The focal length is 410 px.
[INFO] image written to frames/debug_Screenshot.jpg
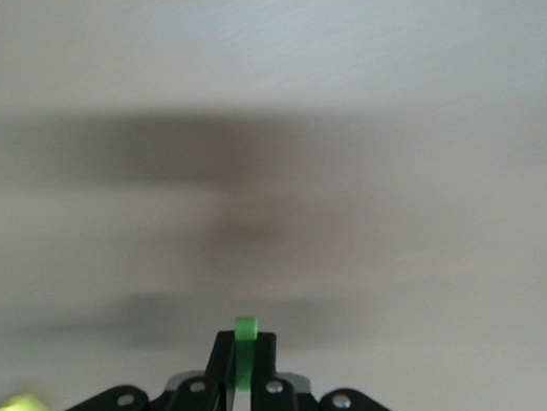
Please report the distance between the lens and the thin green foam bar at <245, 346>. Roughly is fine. around 0.15m
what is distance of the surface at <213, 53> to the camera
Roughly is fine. around 0.16m
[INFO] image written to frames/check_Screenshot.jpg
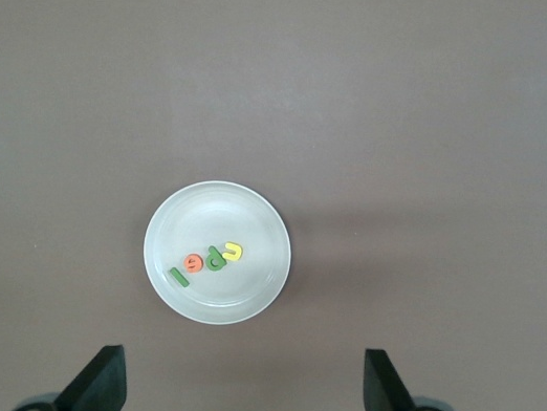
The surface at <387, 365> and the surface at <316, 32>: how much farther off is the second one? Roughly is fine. around 0.39m
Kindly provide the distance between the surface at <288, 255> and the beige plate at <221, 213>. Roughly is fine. around 0.11m
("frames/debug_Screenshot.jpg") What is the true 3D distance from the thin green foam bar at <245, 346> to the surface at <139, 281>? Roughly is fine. around 0.07m
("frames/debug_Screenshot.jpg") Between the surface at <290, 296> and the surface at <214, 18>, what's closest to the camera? the surface at <214, 18>
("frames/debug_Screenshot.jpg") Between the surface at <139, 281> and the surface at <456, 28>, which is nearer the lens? the surface at <456, 28>
